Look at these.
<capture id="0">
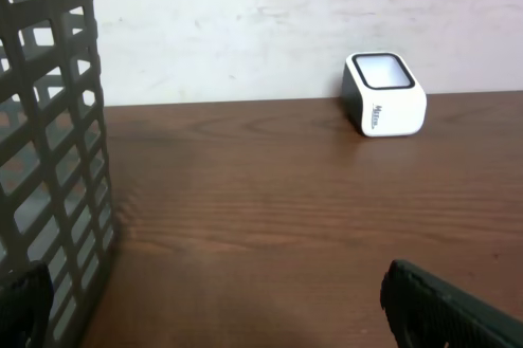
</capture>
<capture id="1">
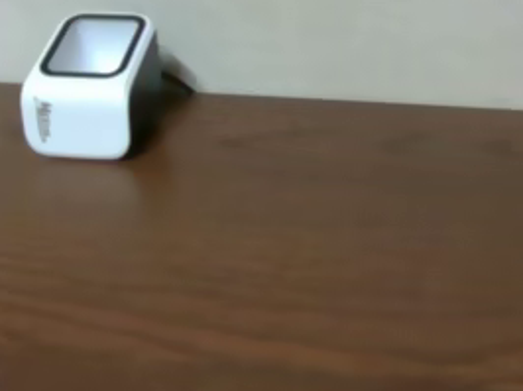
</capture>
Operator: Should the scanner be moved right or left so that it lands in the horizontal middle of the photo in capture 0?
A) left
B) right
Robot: A
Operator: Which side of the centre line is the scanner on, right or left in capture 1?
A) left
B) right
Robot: A
